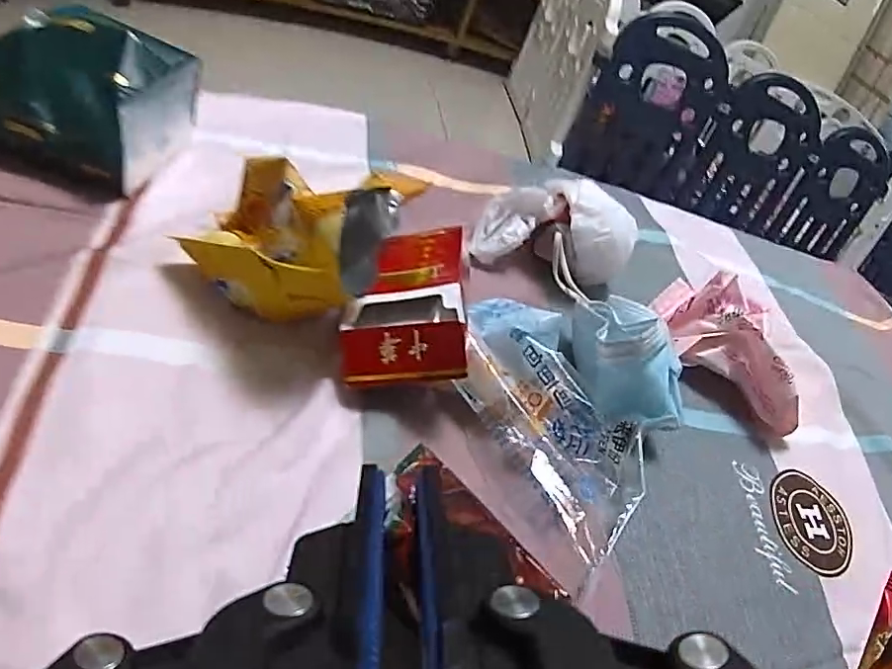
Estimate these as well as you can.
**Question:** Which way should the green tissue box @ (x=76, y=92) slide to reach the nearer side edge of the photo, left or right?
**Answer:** left

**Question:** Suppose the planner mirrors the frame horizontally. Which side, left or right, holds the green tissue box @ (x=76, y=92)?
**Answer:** right

